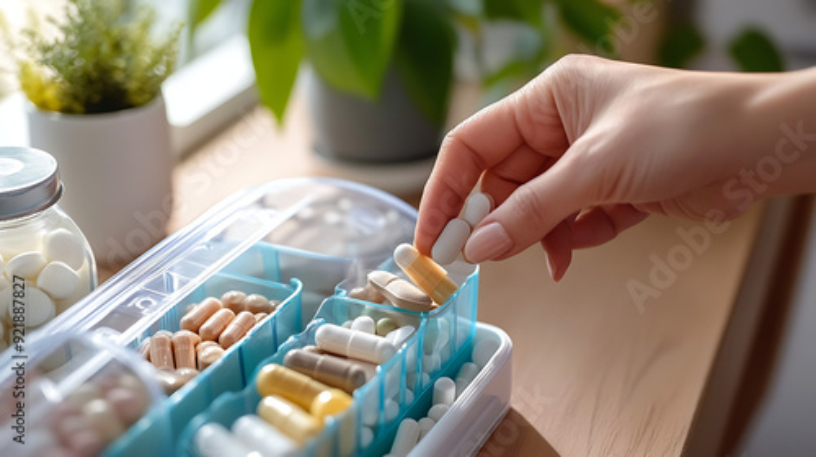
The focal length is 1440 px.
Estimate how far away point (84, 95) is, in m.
0.458
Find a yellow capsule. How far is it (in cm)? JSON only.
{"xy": [302, 390], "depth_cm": 34.7}
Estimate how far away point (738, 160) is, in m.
0.378
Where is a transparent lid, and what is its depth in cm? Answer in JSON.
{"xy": [232, 237], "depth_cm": 42.2}
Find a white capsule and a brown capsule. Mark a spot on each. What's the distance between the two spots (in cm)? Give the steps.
White capsule: at (354, 343), depth: about 36.4 cm
Brown capsule: at (327, 369), depth: about 35.5 cm
Gap in the image plane: about 0.9 cm
Depth gap = 36.4 - 35.5 = 0.9 cm
Straight-line distance = sqrt(gap in the image plane^2 + depth gap^2) = sqrt(0.9^2 + 0.9^2) = 1.3 cm
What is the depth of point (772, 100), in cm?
37.6
